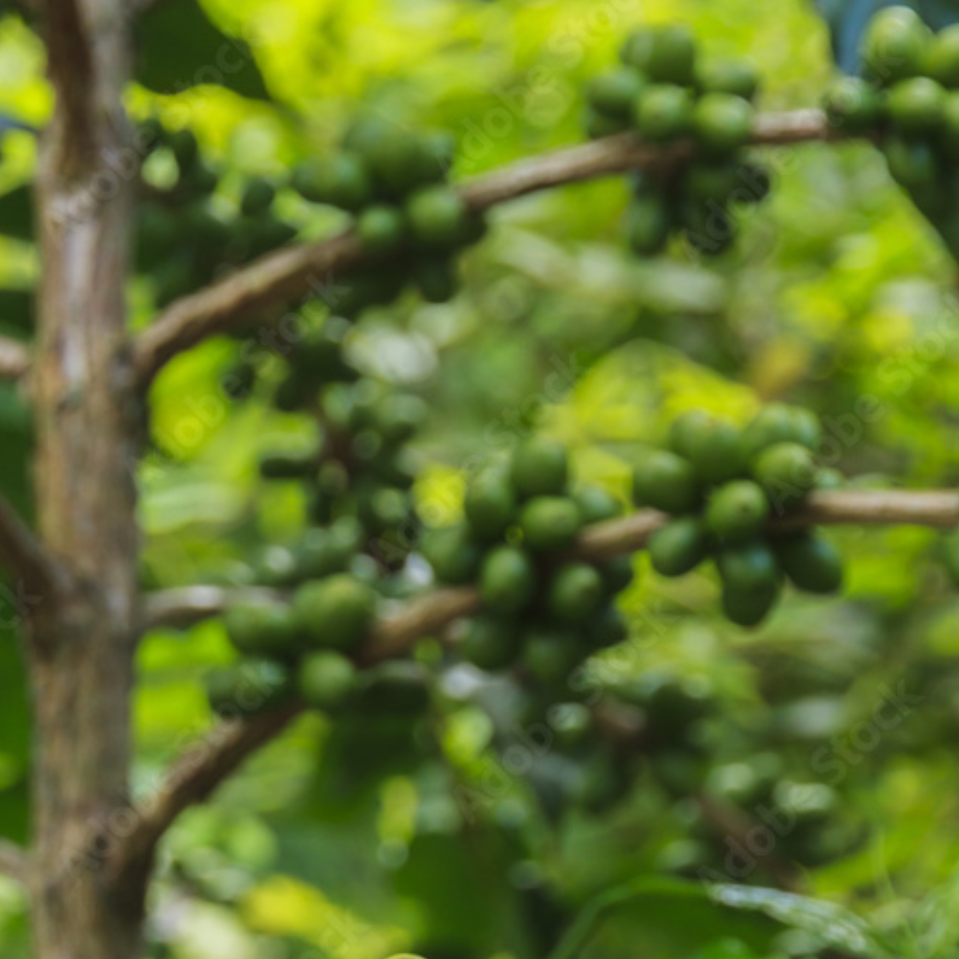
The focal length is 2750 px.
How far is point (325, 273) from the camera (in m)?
0.580
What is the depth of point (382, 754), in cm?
70.2
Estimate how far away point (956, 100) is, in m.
0.523
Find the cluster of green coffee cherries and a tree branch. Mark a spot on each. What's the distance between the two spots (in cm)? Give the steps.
Cluster of green coffee cherries: at (689, 121), depth ≈ 55.4 cm
Tree branch: at (348, 248), depth ≈ 57.5 cm
Offset in the image plane ≈ 7.2 cm
Depth offset = 57.5 − 55.4 = 2.1 cm
Total distance = √(offset in the image plane² + depth offset²) = √(7.2² + 2.1²) = 7.5 cm
